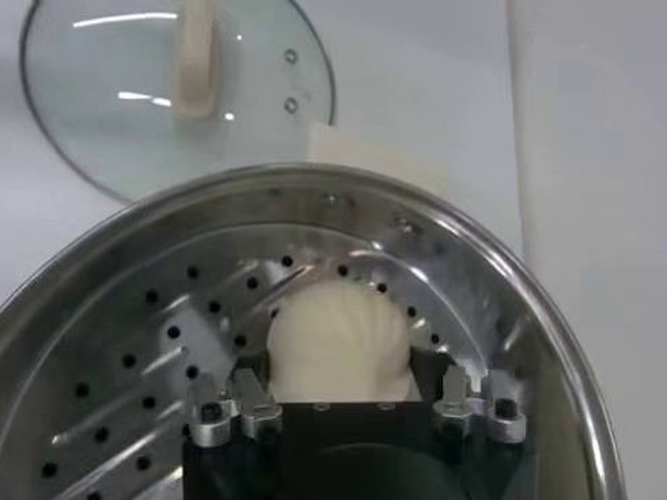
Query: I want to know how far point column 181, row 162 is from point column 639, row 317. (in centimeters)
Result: roughly 43.7 cm
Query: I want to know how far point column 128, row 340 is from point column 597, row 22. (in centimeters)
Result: roughly 54.8 cm
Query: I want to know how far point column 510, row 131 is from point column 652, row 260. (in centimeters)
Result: roughly 22.5 cm
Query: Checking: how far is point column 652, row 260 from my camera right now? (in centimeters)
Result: roughly 40.5 cm
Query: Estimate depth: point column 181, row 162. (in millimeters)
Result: roughly 407 mm
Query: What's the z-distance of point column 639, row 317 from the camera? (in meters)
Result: roughly 0.405 m
